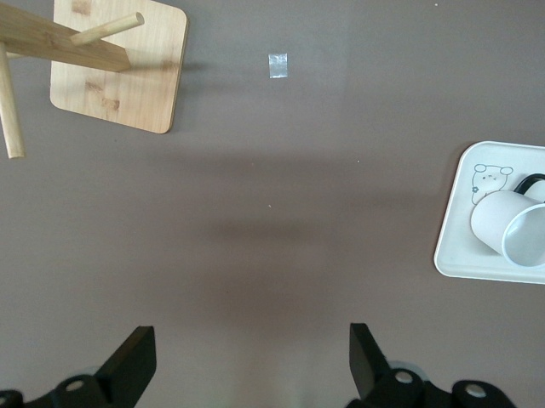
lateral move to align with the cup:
Right: 32.4 cm.
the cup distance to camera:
44.1 cm.
